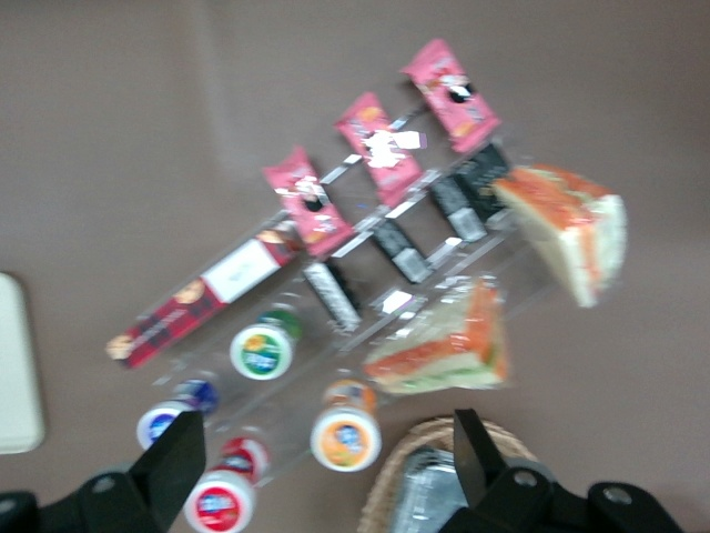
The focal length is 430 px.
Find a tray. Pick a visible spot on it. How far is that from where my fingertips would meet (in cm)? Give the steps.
Where the fingertips would meet: at (333, 414), depth ≈ 15.5 cm
Tray: at (13, 366), depth ≈ 60.9 cm
Ahead = object depth − fingertip depth = 60.9 − 15.5 = 45.4 cm
Right of the fingertips ≈ -48.8 cm
Down from the fingertips ≈ 9.0 cm
Total distance = √(ahead² + right² + down²) = √(45.4² + (-48.8)² + 9.0²) = 67.3 cm
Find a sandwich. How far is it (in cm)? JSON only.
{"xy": [566, 229], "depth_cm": 31.9}
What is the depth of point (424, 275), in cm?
43.7
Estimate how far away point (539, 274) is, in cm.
56.9
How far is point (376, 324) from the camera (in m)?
0.570
